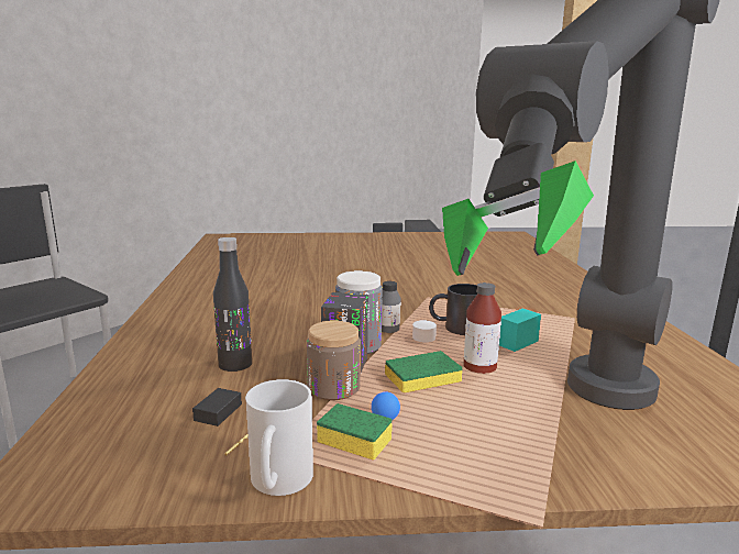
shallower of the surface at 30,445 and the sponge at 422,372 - the surface at 30,445
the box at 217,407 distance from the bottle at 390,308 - 0.428 m
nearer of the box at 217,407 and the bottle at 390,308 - the box
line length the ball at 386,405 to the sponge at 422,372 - 0.135 m
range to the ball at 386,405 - 0.799 m
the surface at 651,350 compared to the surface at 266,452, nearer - the surface at 266,452
